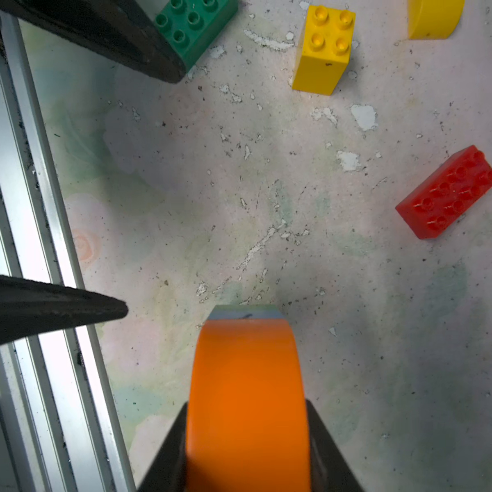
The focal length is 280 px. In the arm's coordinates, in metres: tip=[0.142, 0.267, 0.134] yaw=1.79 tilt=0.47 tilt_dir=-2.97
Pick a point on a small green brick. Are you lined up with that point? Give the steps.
Small green brick: pixel (191, 21)
Going straight down, the gripper lands at: (241, 412)
Error right in the image ≈ -0.034 m
Error up in the image ≈ 0.207 m
Image right, in the arm's axes = (cos(yaw), sin(yaw)) = (cos(1.79), sin(1.79)) = (-0.217, 0.976)
Image up, in the arm's axes = (-sin(yaw), cos(yaw)) = (-0.976, -0.217)
Move = error right × image right + error up × image up = -0.034 × (-0.217, 0.976) + 0.207 × (-0.976, -0.217) = (-0.195, -0.078) m
New position = tip + move = (0.142, 0.267) + (-0.195, -0.078) = (-0.053, 0.189) m
Distance to move = √((-0.195)² + (-0.078)²) = 0.210 m
Lined up (within 0.02 m)? 0.210 ≥ 0.02, so no
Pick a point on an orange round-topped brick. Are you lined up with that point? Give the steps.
Orange round-topped brick: pixel (246, 439)
Going straight down, the gripper lands at: (241, 412)
Error right in the image ≈ 0.000 m
Error up in the image ≈ 0.006 m (as if seen from straight overhead; perspective puts the point's pixel below the landing spot)
Image right, in the arm's axes = (cos(yaw), sin(yaw)) = (cos(1.79), sin(1.79)) = (-0.217, 0.976)
Image up, in the arm's axes = (-sin(yaw), cos(yaw)) = (-0.976, -0.217)
Move = error right × image right + error up × image up = 0.000 × (-0.217, 0.976) + 0.006 × (-0.976, -0.217) = (-0.006, -0.001) m
New position = tip + move = (0.142, 0.267) + (-0.006, -0.001) = (0.136, 0.266) m
Distance to move = √((-0.006)² + (-0.001)²) = 0.006 m
Lined up (within 0.02 m)? 0.006 < 0.02, so yes
